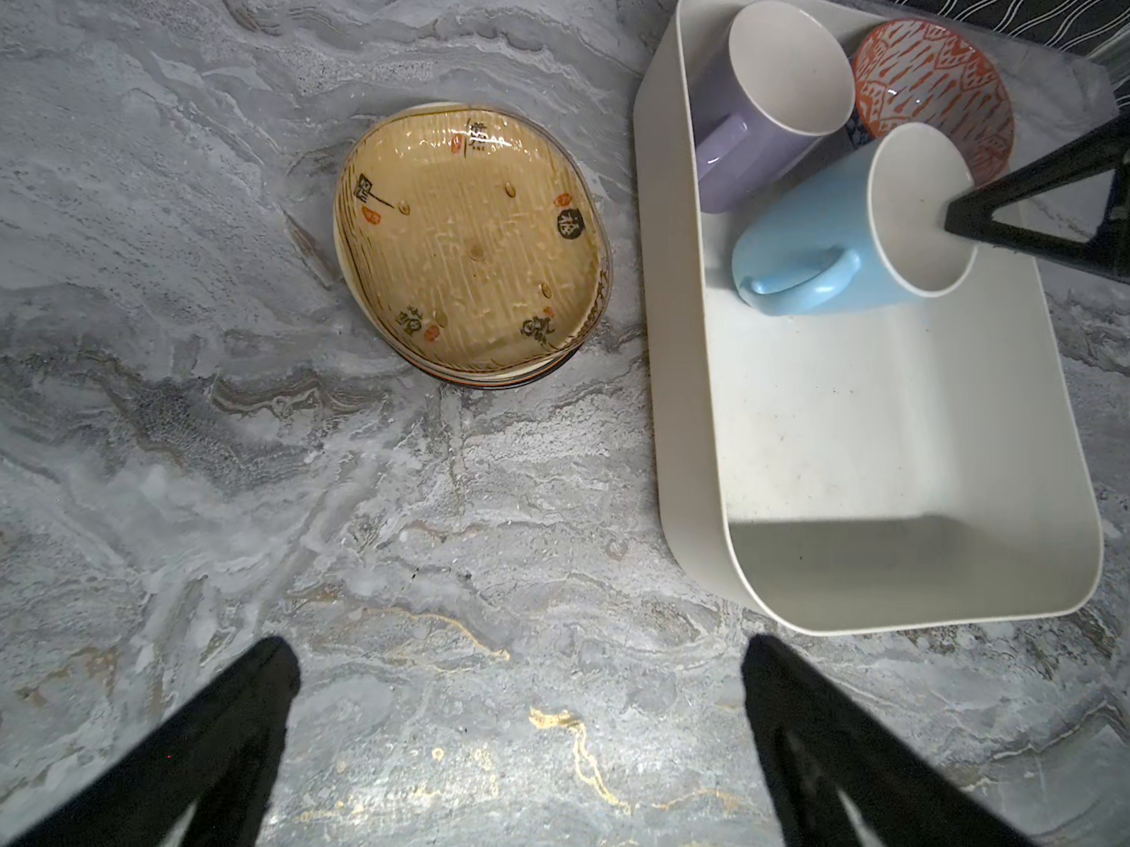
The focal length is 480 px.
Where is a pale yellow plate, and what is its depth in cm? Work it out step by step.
Position in the image: (469, 233)
Endpoints: (414, 108), (525, 377)
Size in the image = sqrt((525 - 414)^2 + (377 - 108)^2) = 291 px
Real size ≈ 15.1 cm
Depth = focal length * real size / size in the image = 480 * 15.1 / 291 = 24.9 cm
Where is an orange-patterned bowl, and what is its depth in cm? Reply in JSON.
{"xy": [925, 77], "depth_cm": 34.1}
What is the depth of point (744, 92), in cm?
26.4
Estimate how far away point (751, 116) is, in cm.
26.7
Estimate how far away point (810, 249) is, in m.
0.26
